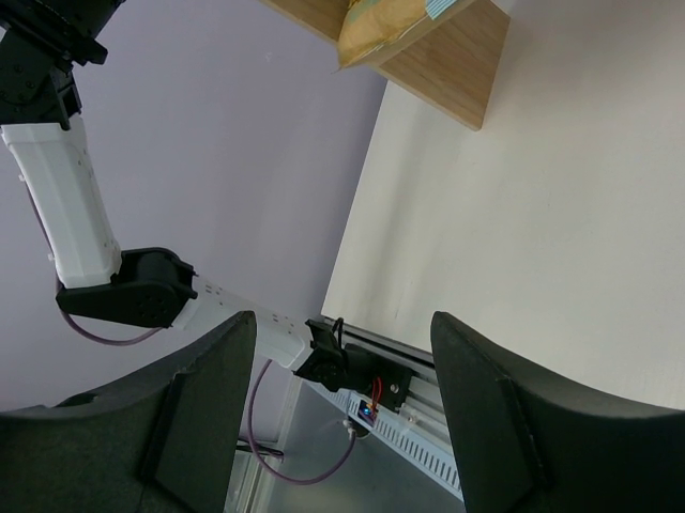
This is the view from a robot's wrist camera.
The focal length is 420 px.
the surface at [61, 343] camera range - 76.5 centimetres
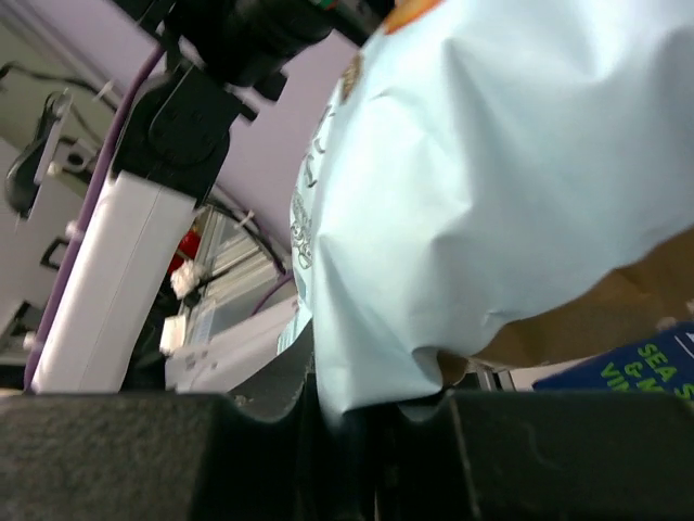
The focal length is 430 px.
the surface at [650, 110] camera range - 6.1 centimetres
